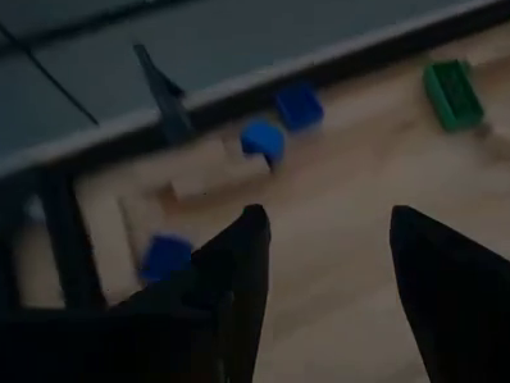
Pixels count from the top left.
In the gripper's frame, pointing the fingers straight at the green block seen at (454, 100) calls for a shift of 130 mm right and 24 mm down.
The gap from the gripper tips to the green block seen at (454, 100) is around 300 mm.
